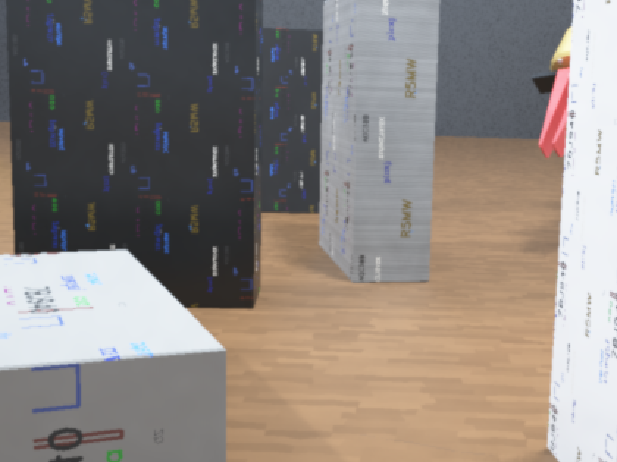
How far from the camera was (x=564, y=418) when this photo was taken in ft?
1.130

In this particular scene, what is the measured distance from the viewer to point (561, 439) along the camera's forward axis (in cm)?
34.8

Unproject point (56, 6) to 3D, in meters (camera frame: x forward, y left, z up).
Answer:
(0.580, 0.150, 0.135)

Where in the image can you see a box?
(140, 110)

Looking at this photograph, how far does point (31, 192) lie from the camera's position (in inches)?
23.49

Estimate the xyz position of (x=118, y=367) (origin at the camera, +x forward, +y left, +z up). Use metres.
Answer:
(0.300, 0.059, -0.043)

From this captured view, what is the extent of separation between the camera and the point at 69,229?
23.59 inches

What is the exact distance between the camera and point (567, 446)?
341 millimetres

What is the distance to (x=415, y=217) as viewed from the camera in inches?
27.11

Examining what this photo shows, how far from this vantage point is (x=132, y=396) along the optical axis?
303 mm

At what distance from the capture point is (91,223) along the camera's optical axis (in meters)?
0.598
